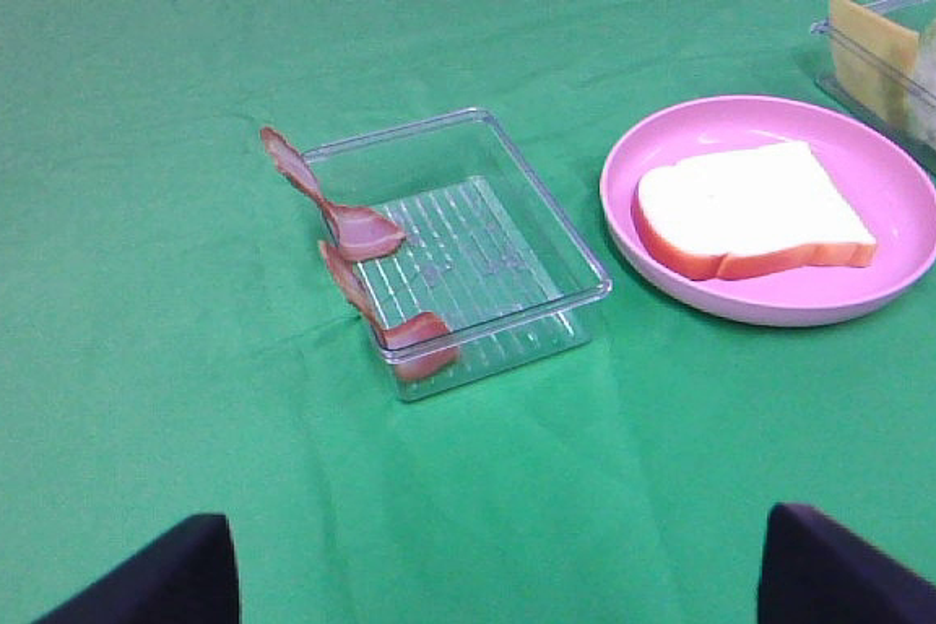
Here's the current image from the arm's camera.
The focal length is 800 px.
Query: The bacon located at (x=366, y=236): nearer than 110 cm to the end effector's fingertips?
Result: Yep
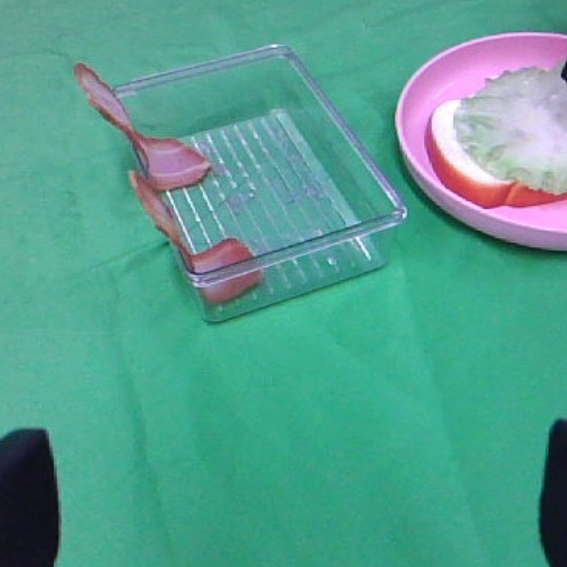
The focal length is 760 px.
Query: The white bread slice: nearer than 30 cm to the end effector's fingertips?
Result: Nope
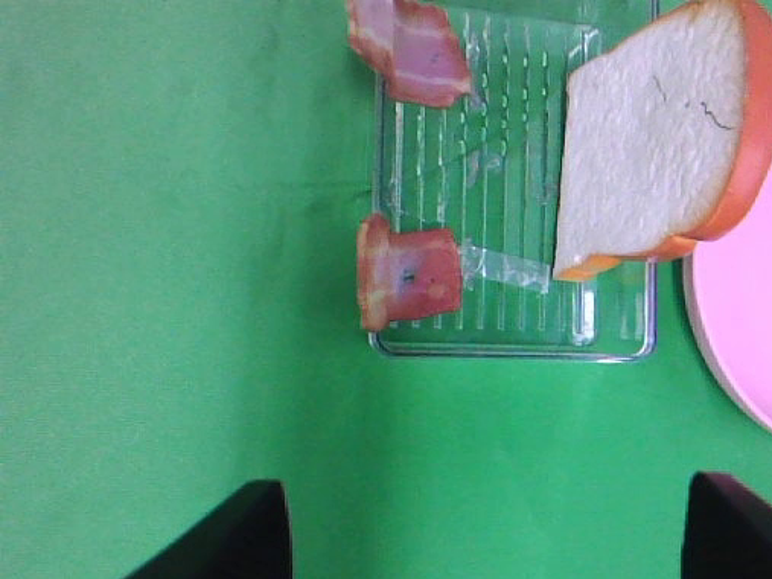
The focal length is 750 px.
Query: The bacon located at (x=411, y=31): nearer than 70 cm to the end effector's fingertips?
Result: Yep
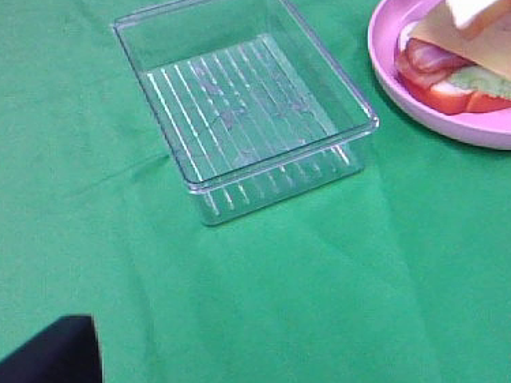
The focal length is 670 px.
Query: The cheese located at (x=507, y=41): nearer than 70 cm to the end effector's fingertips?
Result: Yep
